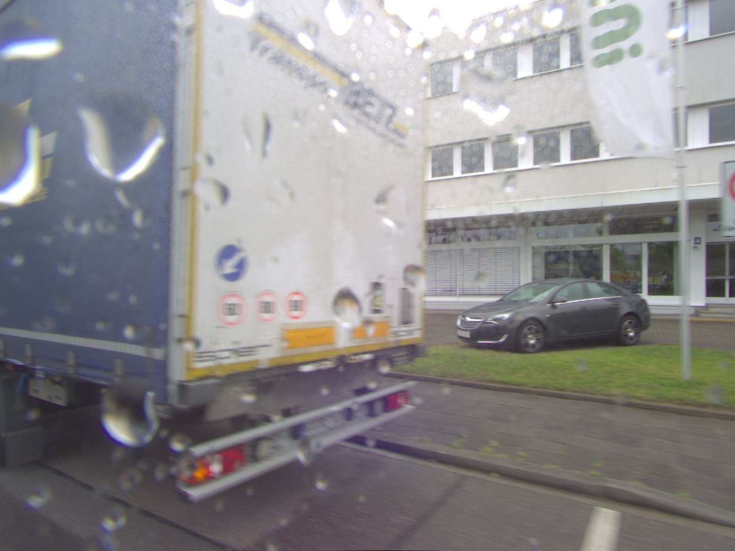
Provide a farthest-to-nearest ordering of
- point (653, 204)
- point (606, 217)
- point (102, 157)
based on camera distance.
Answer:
point (606, 217) → point (653, 204) → point (102, 157)

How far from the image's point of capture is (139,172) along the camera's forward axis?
8.03 feet

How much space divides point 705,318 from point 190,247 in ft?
56.1

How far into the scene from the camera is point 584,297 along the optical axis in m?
9.58

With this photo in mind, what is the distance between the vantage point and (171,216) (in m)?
2.31

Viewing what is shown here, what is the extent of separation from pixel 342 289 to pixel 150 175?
1405 millimetres

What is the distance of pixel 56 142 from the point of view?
3047mm

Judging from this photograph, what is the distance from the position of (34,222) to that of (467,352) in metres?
7.15

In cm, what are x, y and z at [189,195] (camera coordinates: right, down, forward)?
(-84, -37, 219)

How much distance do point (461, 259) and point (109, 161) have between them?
18330 millimetres

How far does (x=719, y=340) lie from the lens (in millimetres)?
10413

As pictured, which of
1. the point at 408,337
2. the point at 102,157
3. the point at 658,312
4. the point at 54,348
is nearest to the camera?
the point at 102,157

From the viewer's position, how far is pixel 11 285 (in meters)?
3.39

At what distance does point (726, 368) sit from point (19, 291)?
9079 millimetres

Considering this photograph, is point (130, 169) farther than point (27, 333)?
No

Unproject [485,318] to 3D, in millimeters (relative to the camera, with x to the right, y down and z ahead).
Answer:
(2376, 824, 8899)

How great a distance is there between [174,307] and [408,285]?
7.19 ft

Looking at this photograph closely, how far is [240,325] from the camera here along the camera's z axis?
8.23 feet

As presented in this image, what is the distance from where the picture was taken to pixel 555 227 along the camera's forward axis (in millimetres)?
21323

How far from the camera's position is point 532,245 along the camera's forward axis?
18.5 m

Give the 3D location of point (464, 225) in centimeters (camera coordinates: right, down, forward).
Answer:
(435, -213, 2002)

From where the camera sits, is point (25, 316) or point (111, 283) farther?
point (25, 316)
